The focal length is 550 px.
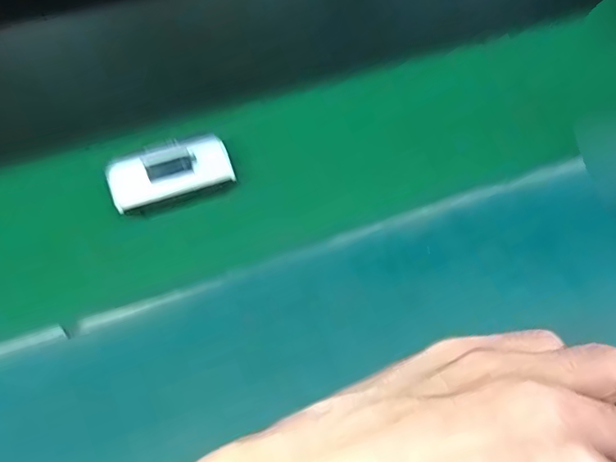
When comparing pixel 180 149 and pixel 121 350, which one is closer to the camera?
pixel 121 350

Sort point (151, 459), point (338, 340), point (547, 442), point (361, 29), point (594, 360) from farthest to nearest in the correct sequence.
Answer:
point (361, 29) > point (338, 340) > point (151, 459) > point (594, 360) > point (547, 442)

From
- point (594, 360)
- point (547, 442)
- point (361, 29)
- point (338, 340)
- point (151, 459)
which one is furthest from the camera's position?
point (361, 29)

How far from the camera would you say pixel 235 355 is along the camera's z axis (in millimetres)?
307

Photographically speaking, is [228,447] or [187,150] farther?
[187,150]

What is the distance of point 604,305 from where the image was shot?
1.054ft

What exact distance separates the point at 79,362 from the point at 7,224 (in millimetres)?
155

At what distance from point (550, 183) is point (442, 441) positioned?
23.9cm

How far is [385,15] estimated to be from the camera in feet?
2.48

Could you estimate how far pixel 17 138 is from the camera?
0.70m

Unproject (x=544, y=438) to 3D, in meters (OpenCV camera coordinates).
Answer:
(0.072, 0.063, 0.167)

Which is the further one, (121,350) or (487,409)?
(121,350)

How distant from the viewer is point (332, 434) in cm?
18.2

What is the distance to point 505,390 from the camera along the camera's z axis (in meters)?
0.18

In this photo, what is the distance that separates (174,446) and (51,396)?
0.07 m

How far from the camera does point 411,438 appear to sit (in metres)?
0.17

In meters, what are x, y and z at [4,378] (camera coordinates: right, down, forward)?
(-0.158, 0.077, 0.286)

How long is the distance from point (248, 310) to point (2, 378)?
0.434 ft

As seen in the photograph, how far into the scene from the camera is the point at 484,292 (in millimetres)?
328

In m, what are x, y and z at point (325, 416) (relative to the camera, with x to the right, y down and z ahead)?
(0.006, 0.064, 0.190)

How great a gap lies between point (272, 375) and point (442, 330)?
0.338ft

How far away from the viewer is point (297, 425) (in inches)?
7.43
